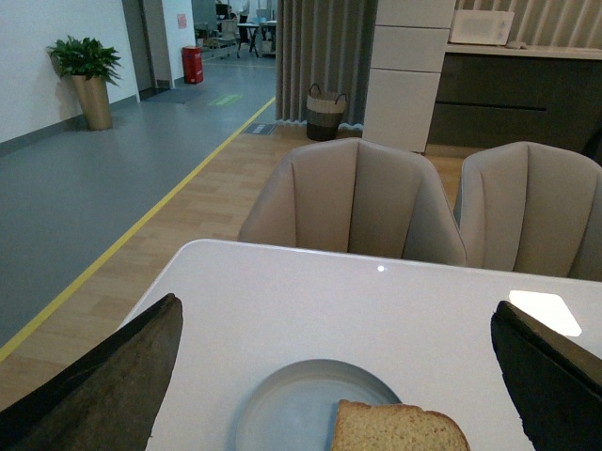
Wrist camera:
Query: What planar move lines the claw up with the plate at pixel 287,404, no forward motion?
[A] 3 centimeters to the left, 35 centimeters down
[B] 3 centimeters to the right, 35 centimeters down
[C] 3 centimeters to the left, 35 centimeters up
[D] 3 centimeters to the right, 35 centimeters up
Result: A
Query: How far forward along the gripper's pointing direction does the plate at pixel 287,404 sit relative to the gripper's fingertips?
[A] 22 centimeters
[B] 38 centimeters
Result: A
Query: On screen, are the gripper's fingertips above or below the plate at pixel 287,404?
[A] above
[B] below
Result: A
